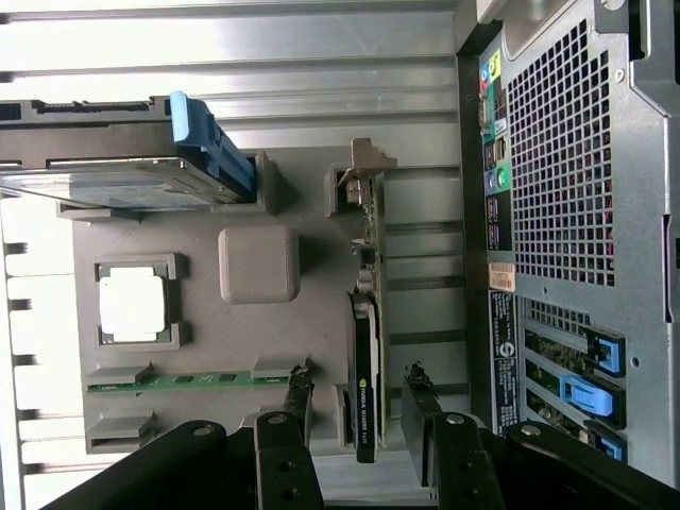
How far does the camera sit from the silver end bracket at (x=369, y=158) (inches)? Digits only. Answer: 6.8
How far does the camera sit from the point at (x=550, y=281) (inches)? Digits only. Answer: 8.2
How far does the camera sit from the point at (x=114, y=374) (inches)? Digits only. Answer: 10.7
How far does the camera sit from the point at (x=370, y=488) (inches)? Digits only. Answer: 12.0
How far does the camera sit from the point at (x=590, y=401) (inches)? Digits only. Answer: 6.7
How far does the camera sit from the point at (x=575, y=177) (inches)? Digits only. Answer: 7.2
